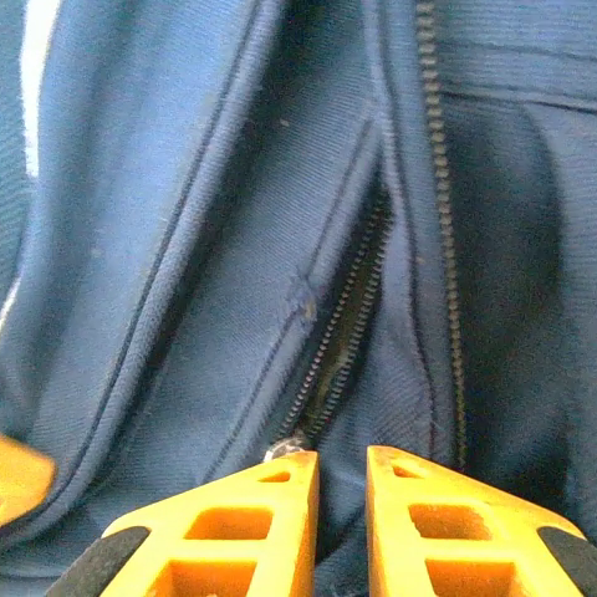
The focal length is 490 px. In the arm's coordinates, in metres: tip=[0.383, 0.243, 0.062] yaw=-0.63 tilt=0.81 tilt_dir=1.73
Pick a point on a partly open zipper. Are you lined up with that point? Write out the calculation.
Partly open zipper: at (342, 327)
Spot straight below the gripper: (352, 481)
Error right in the image ≈ 0.000 m
Error up in the image ≈ 0.029 m
Image right, in the arm's axes = (cos(yaw), sin(yaw)) = (cos(-0.63), sin(-0.63)) = (0.808, -0.589)
Image up, in the arm's axes = (-sin(yaw), cos(yaw)) = (0.589, 0.808)
Move = error right × image right + error up × image up = 0.000 × (0.808, -0.589) + 0.029 × (0.589, 0.808) = (0.017, 0.023) m
Target = tip + move = (0.383, 0.243) + (0.017, 0.023) = (0.400, 0.266) m
Length of the move = √(0.017² + 0.023²) = 0.029 m
Lined up (within 0.02 m)? 0.029 ≥ 0.02, so no
